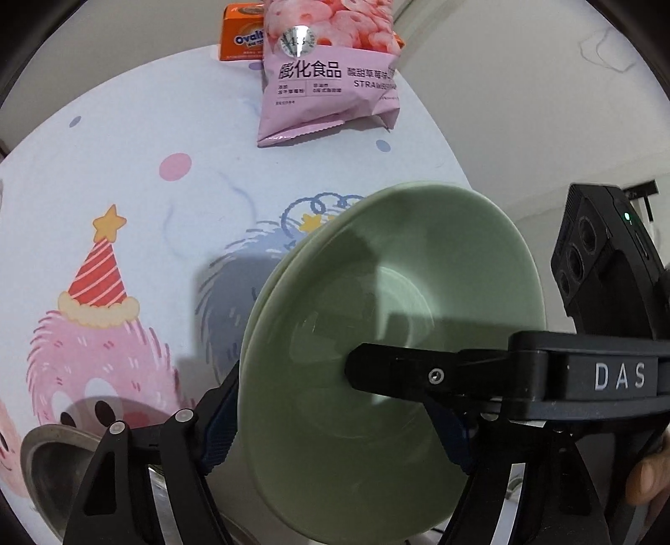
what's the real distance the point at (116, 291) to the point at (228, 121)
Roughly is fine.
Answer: 0.15m.
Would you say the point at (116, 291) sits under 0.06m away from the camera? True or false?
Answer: False.
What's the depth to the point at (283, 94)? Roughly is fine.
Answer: 0.13m.
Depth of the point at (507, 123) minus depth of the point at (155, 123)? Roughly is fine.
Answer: 0.40m.
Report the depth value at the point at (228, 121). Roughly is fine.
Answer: 0.15m.
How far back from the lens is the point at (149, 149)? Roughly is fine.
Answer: 0.13m.
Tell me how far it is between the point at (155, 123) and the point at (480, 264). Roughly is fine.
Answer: 0.24m.
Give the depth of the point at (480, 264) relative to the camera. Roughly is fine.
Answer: 0.10m.
